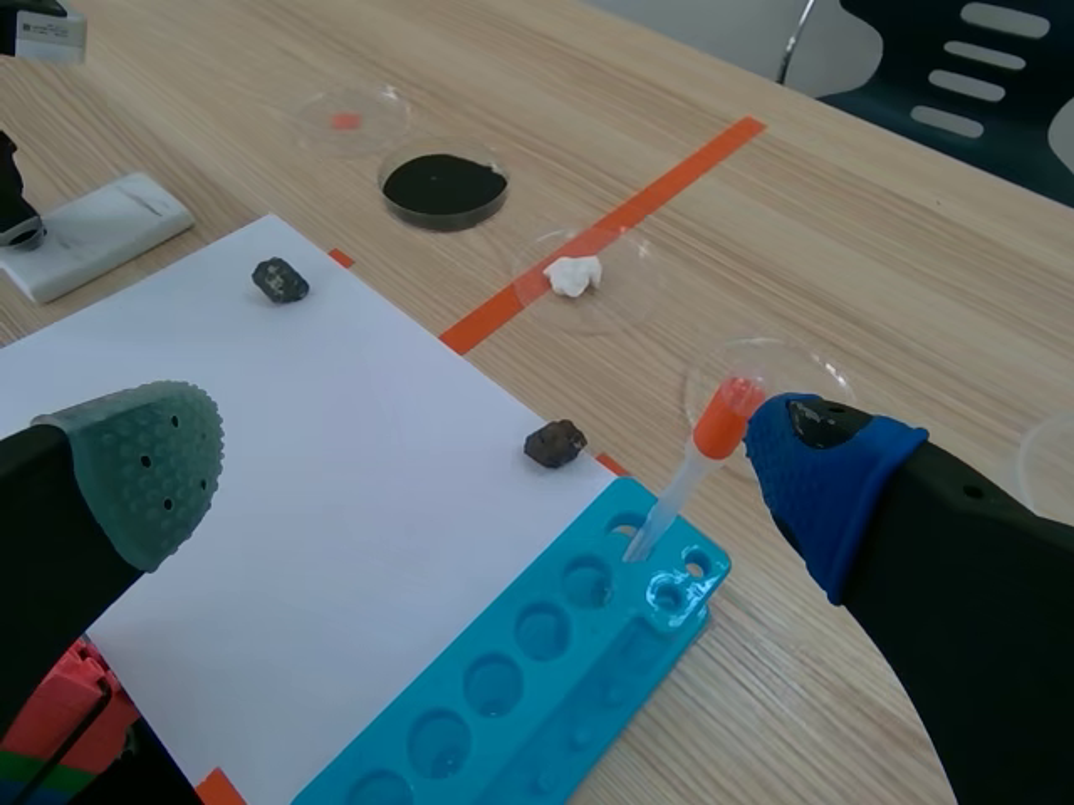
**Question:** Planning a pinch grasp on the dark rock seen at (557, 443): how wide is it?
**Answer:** 2.6 centimeters

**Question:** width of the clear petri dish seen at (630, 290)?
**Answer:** 9.0 centimeters

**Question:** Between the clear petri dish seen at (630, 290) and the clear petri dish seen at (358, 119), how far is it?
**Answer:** 25.9 centimeters

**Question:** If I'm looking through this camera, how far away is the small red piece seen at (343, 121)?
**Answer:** 49.0 centimeters

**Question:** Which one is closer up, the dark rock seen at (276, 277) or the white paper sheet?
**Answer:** The white paper sheet

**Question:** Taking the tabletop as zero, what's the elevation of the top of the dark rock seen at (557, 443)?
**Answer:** 2.0 centimeters

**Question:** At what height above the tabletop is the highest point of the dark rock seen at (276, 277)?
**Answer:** 2.3 centimeters

